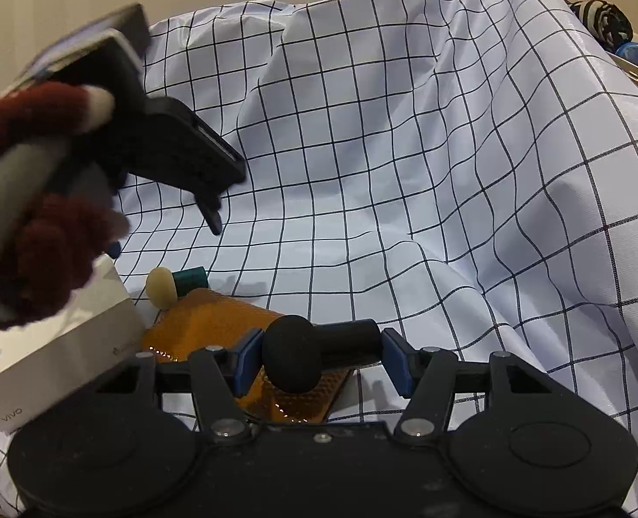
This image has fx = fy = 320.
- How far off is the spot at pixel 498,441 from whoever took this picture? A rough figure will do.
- Depth: 5cm.
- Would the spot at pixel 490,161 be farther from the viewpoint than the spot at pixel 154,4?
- no
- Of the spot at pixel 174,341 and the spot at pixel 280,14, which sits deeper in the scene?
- The spot at pixel 280,14.
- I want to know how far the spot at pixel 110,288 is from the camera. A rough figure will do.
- The spot at pixel 110,288 sits about 22cm away.
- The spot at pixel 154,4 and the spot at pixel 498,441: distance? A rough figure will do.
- The distance is about 53cm.
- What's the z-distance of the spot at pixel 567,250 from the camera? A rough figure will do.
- 15cm, roughly.
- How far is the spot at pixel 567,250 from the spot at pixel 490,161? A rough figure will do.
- About 11cm apart.
